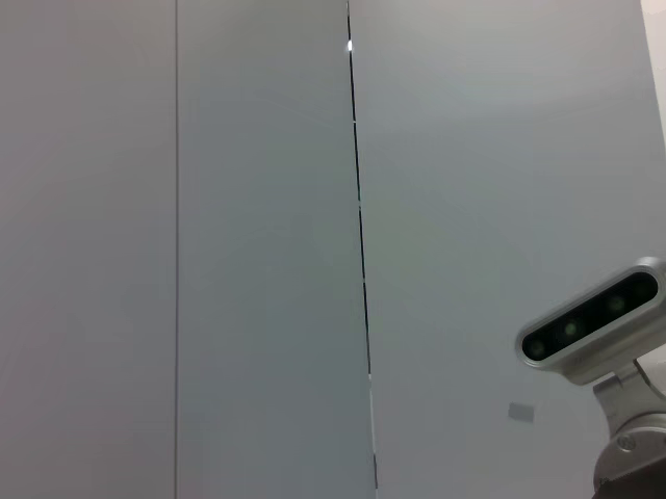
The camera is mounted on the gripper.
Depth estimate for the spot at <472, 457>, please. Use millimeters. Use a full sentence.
From the lens, the spot at <472, 457> is about 798 millimeters away.
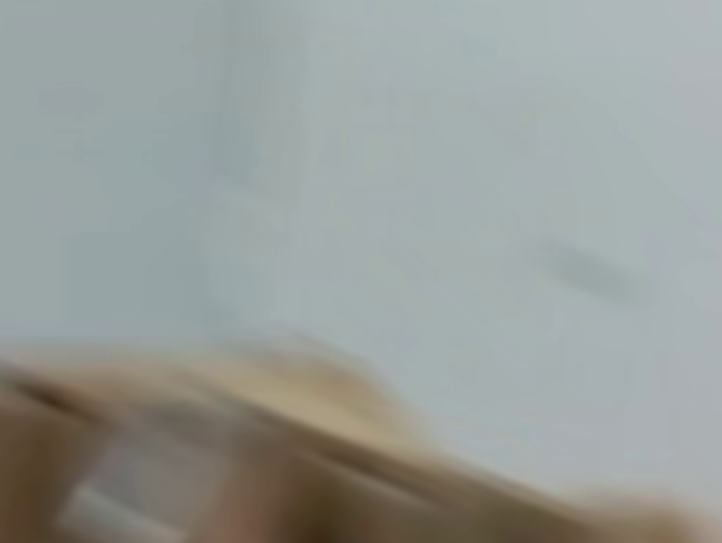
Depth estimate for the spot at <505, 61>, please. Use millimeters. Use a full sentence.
From the lens, the spot at <505, 61> is about 630 millimeters away.
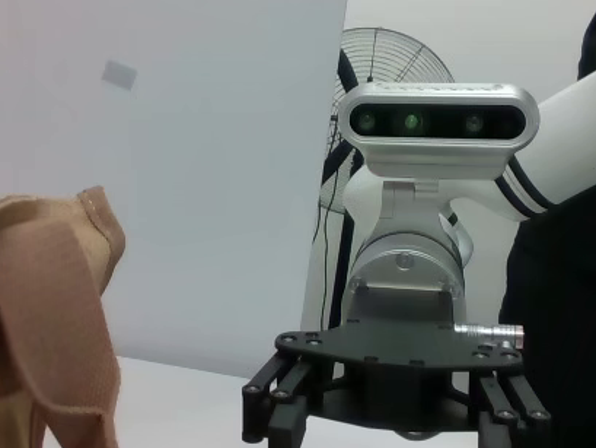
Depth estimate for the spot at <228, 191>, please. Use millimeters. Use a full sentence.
From the lens, the spot at <228, 191> is about 825 millimeters away.
